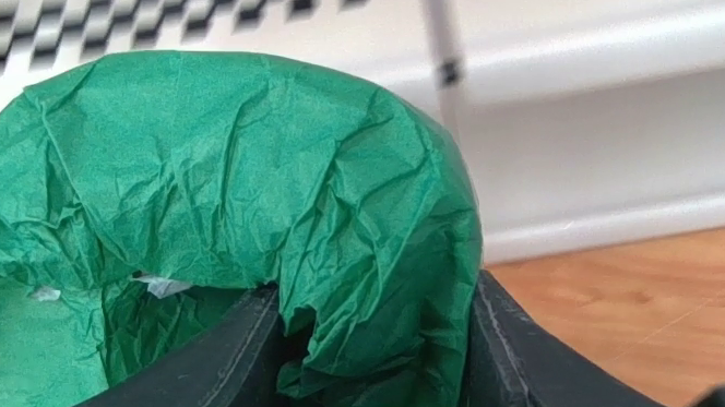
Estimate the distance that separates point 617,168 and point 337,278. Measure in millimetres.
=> 389 mm
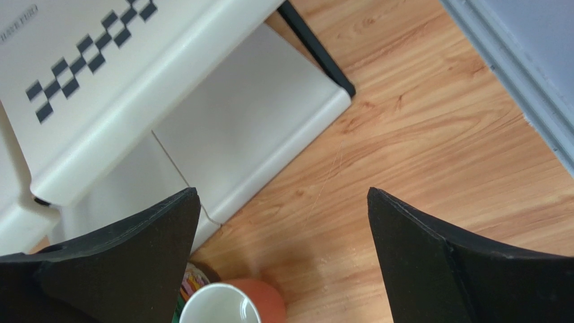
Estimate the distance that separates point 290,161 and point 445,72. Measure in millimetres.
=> 216 mm
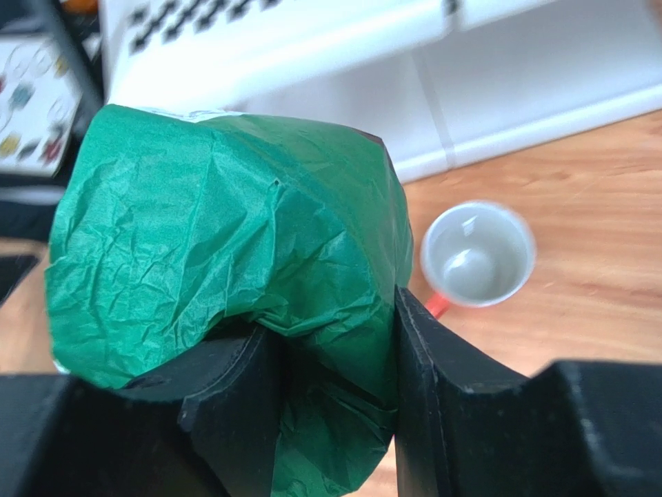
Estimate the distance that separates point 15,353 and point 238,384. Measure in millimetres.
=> 586 mm
